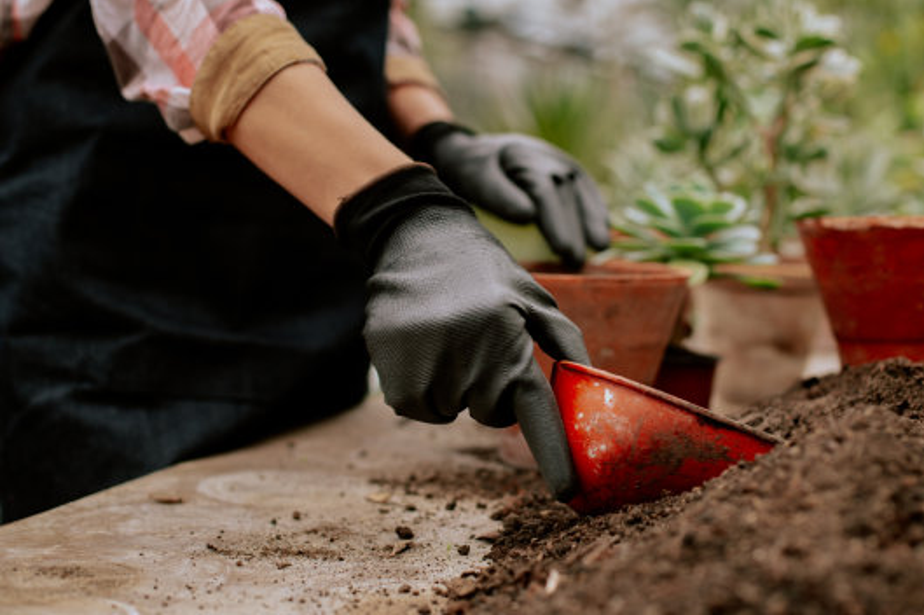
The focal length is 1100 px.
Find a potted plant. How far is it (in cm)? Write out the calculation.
Location: (769, 177)
Edge pixels: (730, 411), (762, 6)
Span in pixels = √((762 - 730)² + (411 - 6)²) = 406 px
Actual span ≈ 35.3 cm
Depth = focal length · actual span / span in pixels = 1100 · 35.3 / 406 = 95.6 cm
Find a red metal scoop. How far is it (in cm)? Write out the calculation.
Location: (641, 439)
Edge pixels: (565, 423), (764, 453)
Span in pixels = √((764 - 565)² + (453 - 423)²) = 201 px
Actual span ≈ 10.0 cm
Depth = focal length · actual span / span in pixels = 1100 · 10.0 / 201 = 54.7 cm
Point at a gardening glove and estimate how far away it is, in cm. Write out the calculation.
Location: (456, 315)
Edge pixels: (372, 186), (575, 490)
Span in pixels = √((575 - 372)² + (490 - 186)²) = 366 px
Actual span ≈ 19.1 cm
Depth = focal length · actual span / span in pixels = 1100 · 19.1 / 366 = 57.4 cm
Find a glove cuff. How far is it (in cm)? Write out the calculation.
Location: (388, 207)
Edge pixels: (336, 234), (441, 180)
Span in pixels = √((441 - 336)² + (234 - 180)²) = 118 px
Actual span ≈ 6.6 cm
Depth = focal length · actual span / span in pixels = 1100 · 6.6 / 118 = 61.5 cm
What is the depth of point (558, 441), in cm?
54.6
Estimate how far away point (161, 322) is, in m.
0.760
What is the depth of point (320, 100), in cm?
60.7
